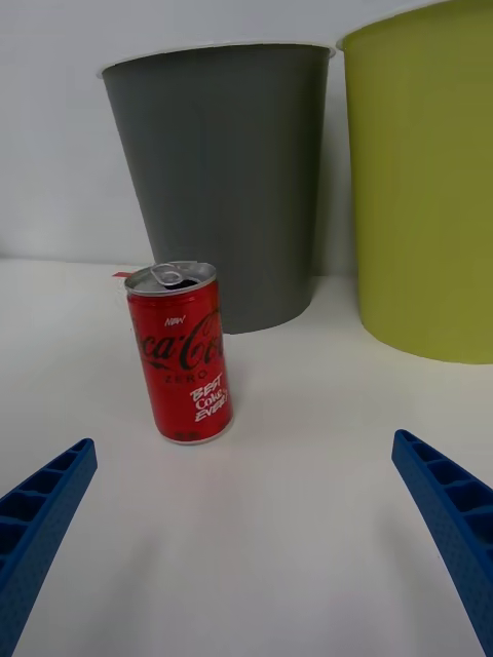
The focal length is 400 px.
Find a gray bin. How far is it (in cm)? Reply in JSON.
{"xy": [233, 160], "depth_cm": 30.9}
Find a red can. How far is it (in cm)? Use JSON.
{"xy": [177, 320], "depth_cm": 21.2}
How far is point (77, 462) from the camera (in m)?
0.131
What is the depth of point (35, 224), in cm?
67.0
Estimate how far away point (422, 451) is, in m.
0.134
